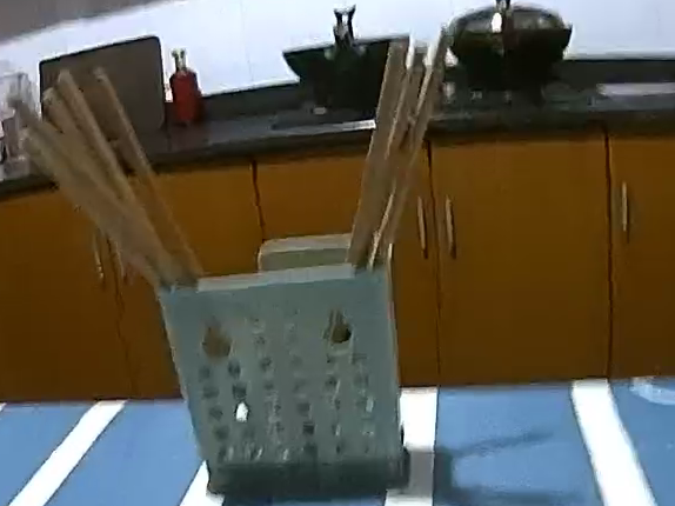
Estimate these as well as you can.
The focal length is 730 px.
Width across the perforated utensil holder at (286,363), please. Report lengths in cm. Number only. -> 12.8
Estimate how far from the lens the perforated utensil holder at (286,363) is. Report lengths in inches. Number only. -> 16.3
